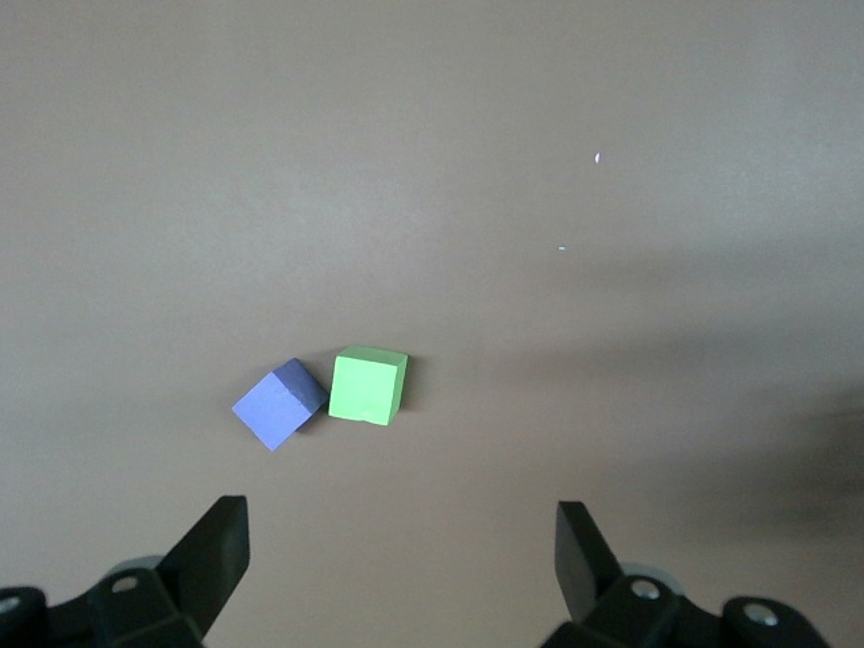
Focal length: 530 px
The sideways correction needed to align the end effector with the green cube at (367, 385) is 5.5 centimetres left.
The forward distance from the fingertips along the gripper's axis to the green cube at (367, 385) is 33.4 centimetres.
